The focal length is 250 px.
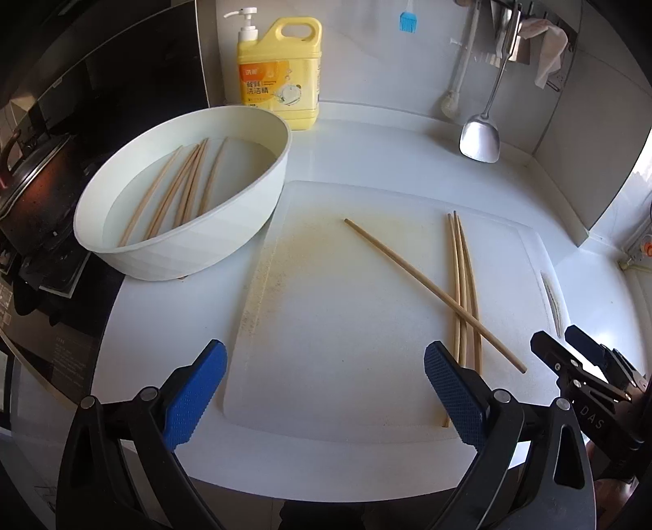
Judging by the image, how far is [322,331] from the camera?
0.646ft

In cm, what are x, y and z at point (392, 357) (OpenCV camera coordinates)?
(5.3, 6.8, 18.7)

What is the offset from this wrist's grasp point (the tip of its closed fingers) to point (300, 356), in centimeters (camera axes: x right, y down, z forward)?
(-2.0, 3.0, 5.5)

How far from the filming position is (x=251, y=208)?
20.3 centimetres

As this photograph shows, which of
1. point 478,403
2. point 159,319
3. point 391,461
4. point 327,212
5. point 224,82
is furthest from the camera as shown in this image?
point 224,82

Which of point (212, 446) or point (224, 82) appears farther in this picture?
point (224, 82)

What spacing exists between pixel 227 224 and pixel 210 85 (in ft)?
1.182

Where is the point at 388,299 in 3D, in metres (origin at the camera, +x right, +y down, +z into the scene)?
(0.055, 0.024, 0.215)

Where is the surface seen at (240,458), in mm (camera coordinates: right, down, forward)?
(-64, 140, 141)

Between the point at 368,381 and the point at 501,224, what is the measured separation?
0.286 metres

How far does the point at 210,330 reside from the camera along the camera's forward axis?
0.200 meters

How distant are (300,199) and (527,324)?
29.7cm

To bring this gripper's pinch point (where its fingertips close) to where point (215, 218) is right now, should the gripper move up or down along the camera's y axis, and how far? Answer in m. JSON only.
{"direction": "up", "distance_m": 0.076}

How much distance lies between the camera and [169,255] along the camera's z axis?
174 mm

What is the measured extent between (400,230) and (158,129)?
390mm

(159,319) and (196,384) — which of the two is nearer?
(196,384)

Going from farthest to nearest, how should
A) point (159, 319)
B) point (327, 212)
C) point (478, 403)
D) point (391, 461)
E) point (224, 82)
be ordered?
1. point (224, 82)
2. point (327, 212)
3. point (159, 319)
4. point (391, 461)
5. point (478, 403)

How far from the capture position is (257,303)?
0.207 m

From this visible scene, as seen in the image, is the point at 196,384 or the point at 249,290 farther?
the point at 249,290

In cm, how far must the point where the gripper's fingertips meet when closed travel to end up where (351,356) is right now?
6.7

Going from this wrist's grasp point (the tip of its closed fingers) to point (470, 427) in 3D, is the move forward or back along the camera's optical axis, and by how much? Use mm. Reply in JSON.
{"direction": "back", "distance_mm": 70}

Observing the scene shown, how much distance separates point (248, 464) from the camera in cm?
13.9

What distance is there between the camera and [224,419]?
0.157 meters

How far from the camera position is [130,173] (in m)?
0.279

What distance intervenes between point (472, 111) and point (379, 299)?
476 millimetres

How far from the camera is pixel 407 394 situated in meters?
0.171

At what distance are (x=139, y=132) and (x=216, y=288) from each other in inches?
18.27
